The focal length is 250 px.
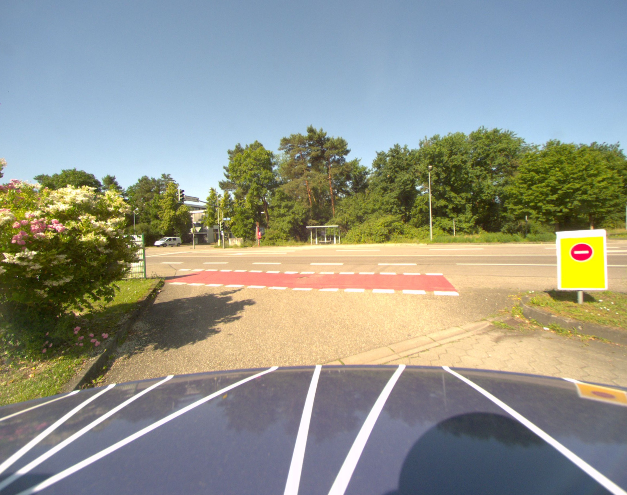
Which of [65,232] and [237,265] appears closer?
[65,232]

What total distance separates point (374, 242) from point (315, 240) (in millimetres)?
8935

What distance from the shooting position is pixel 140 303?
5942 mm

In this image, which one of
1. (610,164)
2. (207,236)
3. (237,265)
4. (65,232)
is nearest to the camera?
(65,232)

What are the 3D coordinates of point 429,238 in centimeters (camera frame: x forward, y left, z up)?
(2464, -1180, 95)

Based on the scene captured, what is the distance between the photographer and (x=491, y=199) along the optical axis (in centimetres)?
3584

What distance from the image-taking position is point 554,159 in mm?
21830

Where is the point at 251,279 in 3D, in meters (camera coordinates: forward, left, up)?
(8.84, 2.18, -1.14)

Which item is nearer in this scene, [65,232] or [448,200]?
[65,232]

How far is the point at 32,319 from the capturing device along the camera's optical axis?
133 inches

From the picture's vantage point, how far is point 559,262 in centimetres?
408

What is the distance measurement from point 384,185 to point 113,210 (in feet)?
124

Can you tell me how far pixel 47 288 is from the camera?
2862 mm

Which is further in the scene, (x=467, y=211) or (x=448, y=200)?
(x=448, y=200)

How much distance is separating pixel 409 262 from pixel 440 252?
168 inches

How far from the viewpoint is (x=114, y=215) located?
3469 mm

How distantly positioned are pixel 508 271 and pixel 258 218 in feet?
116

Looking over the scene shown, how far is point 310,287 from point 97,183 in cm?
6383

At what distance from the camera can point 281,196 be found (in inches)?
1361

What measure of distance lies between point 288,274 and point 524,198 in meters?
27.1

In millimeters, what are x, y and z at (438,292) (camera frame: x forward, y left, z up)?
(6174, -3158, -1124)

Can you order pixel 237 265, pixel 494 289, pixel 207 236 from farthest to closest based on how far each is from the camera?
1. pixel 207 236
2. pixel 237 265
3. pixel 494 289

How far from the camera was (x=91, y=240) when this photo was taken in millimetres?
3033
